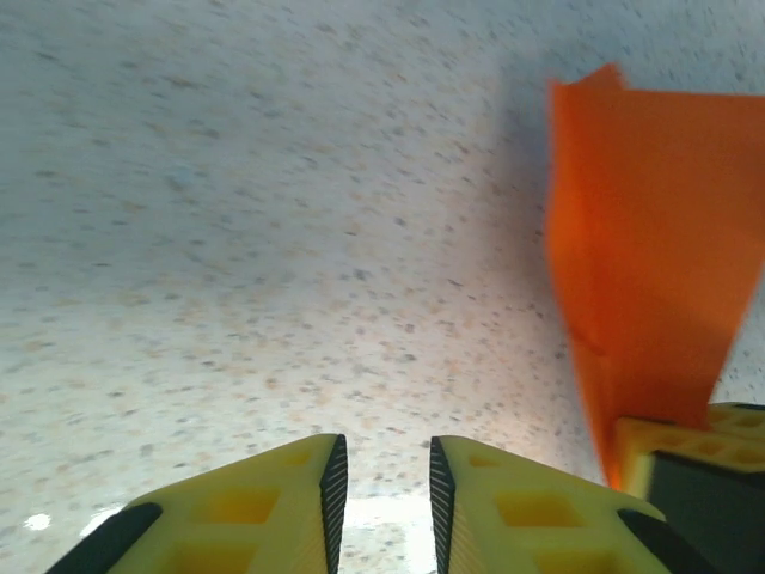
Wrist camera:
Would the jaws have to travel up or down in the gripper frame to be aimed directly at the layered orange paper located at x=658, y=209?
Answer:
up
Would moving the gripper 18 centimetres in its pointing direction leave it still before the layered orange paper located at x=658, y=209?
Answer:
no
